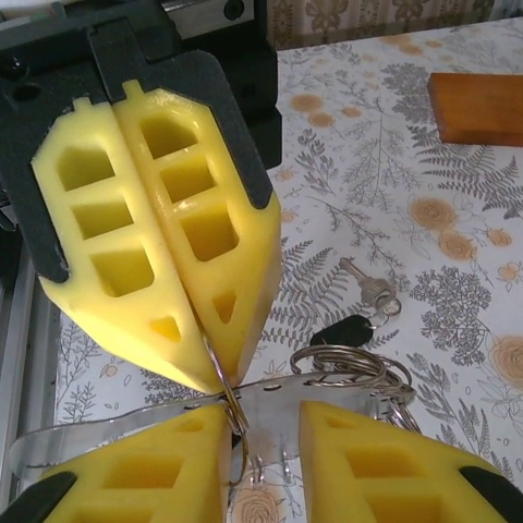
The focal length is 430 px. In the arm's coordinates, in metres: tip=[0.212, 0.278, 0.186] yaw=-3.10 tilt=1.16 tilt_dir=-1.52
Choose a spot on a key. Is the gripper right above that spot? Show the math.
Key: at (377, 291)
Going straight down, the gripper lands: below the picture
Gap right in the picture ≈ 0.087 m
Gap up in the picture ≈ 0.163 m
Picture right, in the arm's axes = (cos(yaw), sin(yaw)) = (cos(-3.10), sin(-3.10)) = (-0.999, -0.042)
Picture up, in the arm's axes = (-sin(yaw), cos(yaw)) = (0.042, -0.999)
Move = gap right × picture right + gap up × picture up = 0.087 × (-0.999, -0.042) + 0.163 × (0.042, -0.999) = (-0.080, -0.166) m
Goal = tip + move = (0.212, 0.278) + (-0.080, -0.166) = (0.132, 0.112) m
Length of the move = √((-0.080)² + (-0.166)²) = 0.184 m
Lined up (within 0.02 m)? 0.184 ≥ 0.02, so no
